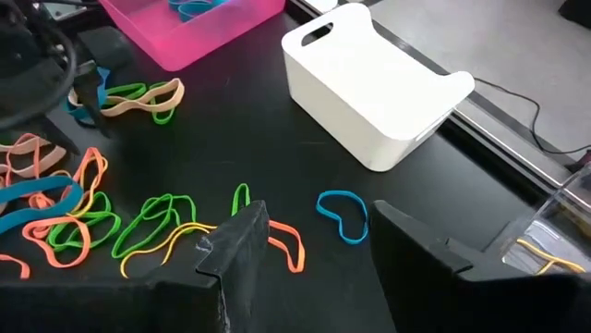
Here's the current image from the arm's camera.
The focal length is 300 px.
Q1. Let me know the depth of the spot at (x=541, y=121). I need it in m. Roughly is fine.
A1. ~1.49 meters

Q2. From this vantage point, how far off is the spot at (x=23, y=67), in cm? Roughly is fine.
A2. ~23 centimeters

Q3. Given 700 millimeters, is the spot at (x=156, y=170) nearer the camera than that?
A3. Yes

